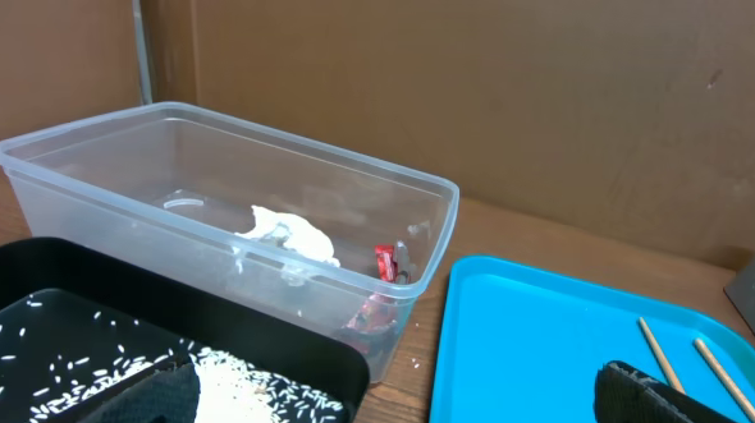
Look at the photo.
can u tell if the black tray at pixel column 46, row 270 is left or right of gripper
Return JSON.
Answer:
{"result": "left"}
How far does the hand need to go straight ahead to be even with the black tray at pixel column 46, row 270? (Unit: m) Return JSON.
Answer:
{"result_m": 0.186}
